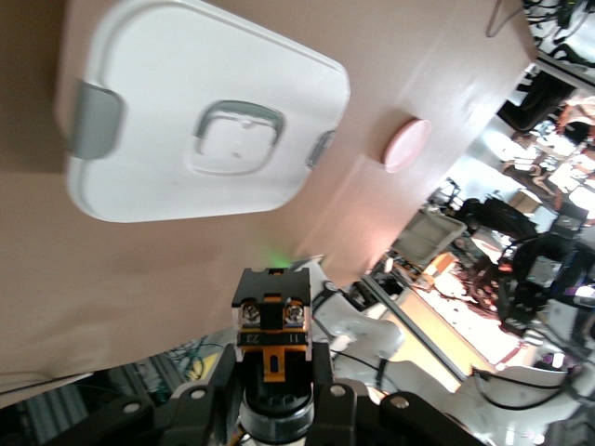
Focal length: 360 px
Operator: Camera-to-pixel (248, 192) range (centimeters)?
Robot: Approx. 50.2cm
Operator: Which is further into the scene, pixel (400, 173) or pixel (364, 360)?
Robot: Pixel (400, 173)
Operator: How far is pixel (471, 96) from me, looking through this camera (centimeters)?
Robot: Approx. 119.0cm
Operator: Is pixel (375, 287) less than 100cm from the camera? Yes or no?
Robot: No
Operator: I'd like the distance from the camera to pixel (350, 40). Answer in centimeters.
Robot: Approx. 65.4cm
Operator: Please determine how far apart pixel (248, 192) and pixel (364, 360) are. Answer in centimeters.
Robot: Approx. 68.1cm
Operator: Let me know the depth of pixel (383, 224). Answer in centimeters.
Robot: Approx. 149.3cm
